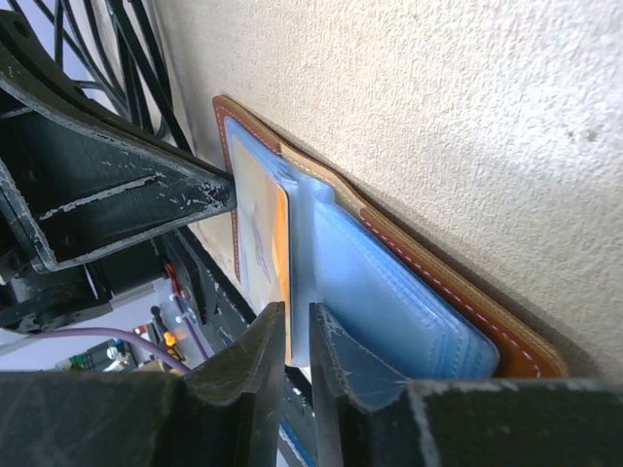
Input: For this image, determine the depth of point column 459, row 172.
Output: 8.6 centimetres
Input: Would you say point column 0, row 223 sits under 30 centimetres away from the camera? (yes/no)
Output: yes
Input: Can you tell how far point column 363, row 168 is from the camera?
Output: 11.3 centimetres
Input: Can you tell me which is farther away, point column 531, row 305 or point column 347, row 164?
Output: point column 347, row 164
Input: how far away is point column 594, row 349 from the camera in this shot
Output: 7.5 centimetres
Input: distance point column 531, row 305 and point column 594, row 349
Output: 1.2 centimetres
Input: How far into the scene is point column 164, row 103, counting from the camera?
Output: 22.3 centimetres
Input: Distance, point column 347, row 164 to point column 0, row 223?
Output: 14.3 centimetres
